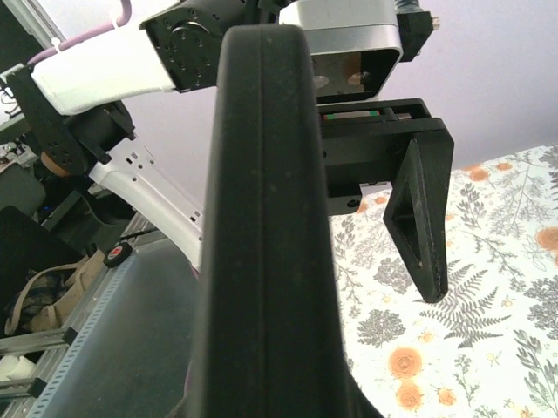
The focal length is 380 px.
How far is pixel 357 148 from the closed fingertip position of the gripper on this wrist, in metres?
0.12

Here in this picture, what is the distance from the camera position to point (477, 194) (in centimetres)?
59.9

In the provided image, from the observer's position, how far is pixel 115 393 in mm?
610

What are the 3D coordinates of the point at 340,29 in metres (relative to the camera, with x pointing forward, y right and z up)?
(0.134, 0.022, 0.064)

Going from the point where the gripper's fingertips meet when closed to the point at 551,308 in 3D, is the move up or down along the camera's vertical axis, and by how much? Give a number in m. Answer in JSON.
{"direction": "down", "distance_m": 0.076}

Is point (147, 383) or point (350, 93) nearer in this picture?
point (350, 93)

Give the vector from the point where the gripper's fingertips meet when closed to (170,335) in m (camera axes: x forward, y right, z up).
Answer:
(0.564, -0.194, -0.191)

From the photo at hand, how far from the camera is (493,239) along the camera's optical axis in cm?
52.1

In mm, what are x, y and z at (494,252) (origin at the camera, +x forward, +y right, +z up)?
(504, 288, -59)

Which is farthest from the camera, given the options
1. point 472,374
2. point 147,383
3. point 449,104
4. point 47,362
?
point 47,362

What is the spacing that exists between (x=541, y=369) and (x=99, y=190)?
147.6cm

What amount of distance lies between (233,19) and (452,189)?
510 millimetres

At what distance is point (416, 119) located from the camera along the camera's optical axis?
0.19m

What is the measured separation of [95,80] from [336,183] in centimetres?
25.5

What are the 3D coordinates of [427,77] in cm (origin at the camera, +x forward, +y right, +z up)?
(63.3, 24.9, 22.1)

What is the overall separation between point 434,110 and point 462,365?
434 millimetres

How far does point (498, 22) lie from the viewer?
56.9cm

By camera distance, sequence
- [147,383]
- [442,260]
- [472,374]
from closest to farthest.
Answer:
[442,260] → [472,374] → [147,383]

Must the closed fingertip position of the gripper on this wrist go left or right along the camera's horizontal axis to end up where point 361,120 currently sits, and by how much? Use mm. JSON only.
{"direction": "right", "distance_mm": 41}

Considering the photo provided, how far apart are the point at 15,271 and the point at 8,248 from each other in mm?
83

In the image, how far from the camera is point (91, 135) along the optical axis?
1.353 feet

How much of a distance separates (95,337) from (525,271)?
30.14 inches

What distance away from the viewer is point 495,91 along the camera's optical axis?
0.63 m

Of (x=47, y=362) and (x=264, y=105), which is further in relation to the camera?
(x=47, y=362)

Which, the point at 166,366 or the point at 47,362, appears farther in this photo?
the point at 47,362

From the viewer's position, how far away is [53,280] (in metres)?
1.31

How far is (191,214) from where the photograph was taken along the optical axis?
1.554 ft
